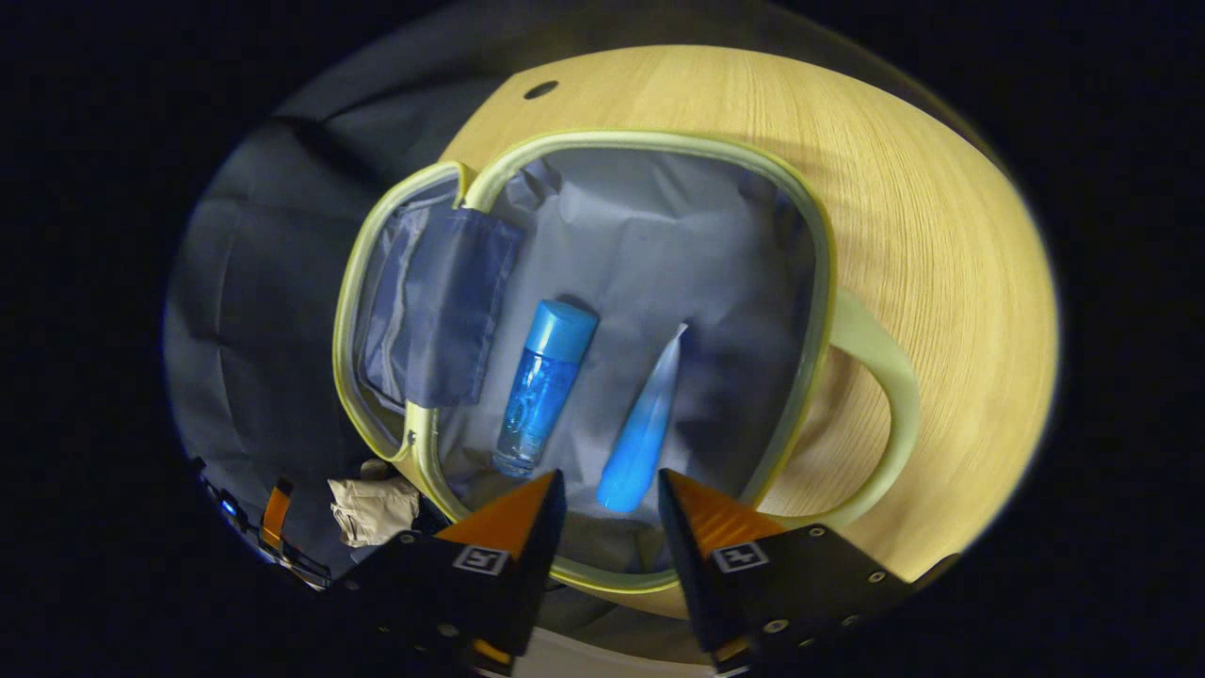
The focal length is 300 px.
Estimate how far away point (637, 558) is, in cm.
13.5
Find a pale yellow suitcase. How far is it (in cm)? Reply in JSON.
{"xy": [819, 282], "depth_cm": 9.5}
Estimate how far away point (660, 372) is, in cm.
15.4
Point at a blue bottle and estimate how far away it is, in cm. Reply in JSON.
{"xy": [543, 386], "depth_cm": 18.0}
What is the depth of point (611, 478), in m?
0.16
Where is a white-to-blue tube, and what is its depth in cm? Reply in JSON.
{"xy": [645, 424], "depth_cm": 15.4}
